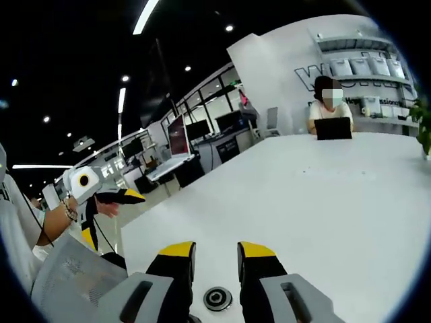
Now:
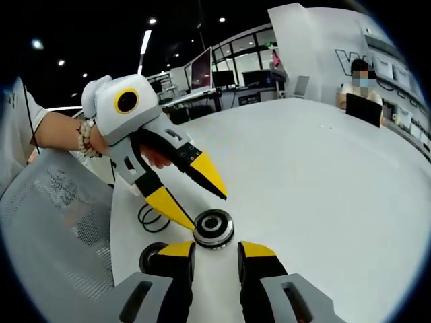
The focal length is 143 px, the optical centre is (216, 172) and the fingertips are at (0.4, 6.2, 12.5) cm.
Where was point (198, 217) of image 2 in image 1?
[206, 293]
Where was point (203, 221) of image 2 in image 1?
[209, 296]
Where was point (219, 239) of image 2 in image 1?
[221, 306]
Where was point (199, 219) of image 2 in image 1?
[207, 295]
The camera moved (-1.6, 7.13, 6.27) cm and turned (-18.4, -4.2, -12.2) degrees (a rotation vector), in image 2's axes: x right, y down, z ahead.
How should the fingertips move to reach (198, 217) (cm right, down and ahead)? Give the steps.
Match in image 1: (206, 293)
Lens distortion: too large to triangulate
Depth ≈ 14.4 cm
Right of the camera ≈ -1.9 cm
Down from the camera ≈ 4.7 cm
Offset = (right, down, depth) - fingertips = (-1.9, 4.7, 14.4) - (0.4, 6.2, 12.5) = (-2.3, -1.5, 1.9) cm
Would the fingertips close on that exact spot? no
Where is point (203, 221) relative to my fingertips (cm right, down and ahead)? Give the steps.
Match in image 1: (209, 296)
Lens distortion: too large to triangulate
Depth ≈ 13.6 cm
Right of the camera ≈ -1.4 cm
Down from the camera ≈ 4.8 cm
Offset = (right, down, depth) - fingertips = (-1.4, 4.8, 13.6) - (0.4, 6.2, 12.5) = (-1.8, -1.4, 1.1) cm
Would the fingertips close on that exact spot? maybe
